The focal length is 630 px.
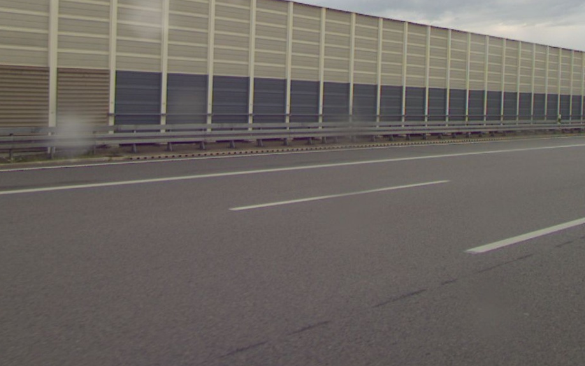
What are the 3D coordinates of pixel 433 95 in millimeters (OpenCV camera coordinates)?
(7005, -4301, 32634)

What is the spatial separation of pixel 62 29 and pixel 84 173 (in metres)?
6.24

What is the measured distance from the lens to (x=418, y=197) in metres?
10.9

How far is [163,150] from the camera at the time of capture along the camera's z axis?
19.3 m

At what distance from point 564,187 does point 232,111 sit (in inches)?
500

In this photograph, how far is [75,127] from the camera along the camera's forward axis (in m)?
17.3

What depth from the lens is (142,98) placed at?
20224mm

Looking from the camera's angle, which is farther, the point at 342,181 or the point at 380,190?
the point at 342,181

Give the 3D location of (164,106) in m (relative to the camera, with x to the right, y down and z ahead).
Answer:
(-4.29, -2.44, 20.74)

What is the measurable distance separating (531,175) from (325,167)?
15.0 ft

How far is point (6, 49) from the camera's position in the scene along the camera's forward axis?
1683 cm

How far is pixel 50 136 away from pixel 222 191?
7504 millimetres

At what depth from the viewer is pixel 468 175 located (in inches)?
568

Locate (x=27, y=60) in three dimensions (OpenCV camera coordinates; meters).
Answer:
(-7.64, -3.34, 17.27)

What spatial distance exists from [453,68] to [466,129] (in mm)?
3503

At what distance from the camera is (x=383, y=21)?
1138 inches

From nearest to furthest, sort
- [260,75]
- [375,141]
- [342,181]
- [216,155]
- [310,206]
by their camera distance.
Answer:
[310,206] → [342,181] → [216,155] → [260,75] → [375,141]

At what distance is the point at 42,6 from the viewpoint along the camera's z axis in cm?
1738

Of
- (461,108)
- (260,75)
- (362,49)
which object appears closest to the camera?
(260,75)

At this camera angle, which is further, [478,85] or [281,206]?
[478,85]

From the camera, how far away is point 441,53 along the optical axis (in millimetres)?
32844

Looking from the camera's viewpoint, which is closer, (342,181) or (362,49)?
(342,181)

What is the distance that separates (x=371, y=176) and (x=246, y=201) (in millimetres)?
4673
